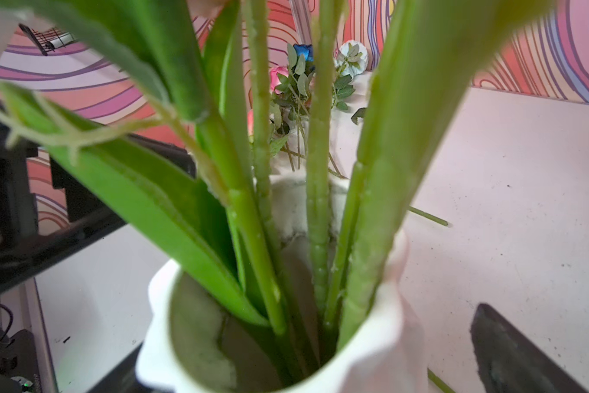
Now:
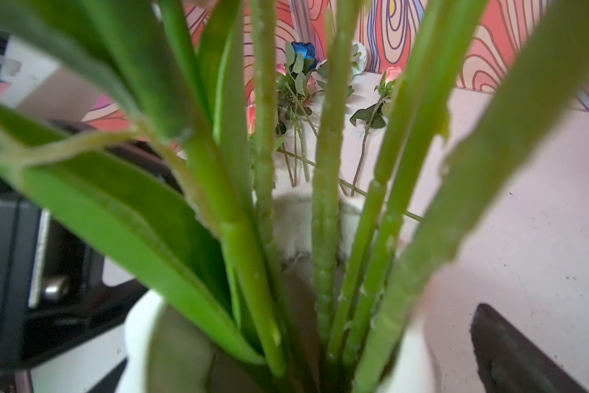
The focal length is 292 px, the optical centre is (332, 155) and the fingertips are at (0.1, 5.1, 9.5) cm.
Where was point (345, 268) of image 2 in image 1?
[336, 242]
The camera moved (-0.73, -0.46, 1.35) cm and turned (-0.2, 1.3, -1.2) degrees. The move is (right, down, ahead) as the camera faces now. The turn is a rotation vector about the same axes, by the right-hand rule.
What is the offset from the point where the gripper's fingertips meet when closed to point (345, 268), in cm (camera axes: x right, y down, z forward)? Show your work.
Match in image 1: (336, 242)
Lens distortion: small
Corrected for the turn = (336, 242) rotated by (0.2, -1.3, 1.2) degrees = (328, 241)
Shift in y = 241 − 268 = -27 px
Pixels from centre = 241 − 155 = 86 px
Depth = (focal length × move down − pixels from centre × move ahead) / shift = (292 × (-0.46) − 86 × 1.35) / (-27) = (-134.32 − 116.1) / (-27) = -250.42 / (-27) = 9.3 cm
Right of the camera ≈ 0.4 cm
Down from the camera ≈ 3.4 cm
Offset = (right, down, depth) − fingertips = (0.4, 3.4, 9.3) − (0.1, 5.1, 9.5) = (0.3, -1.7, -0.2) cm
Is that point where the fingertips would close? maybe
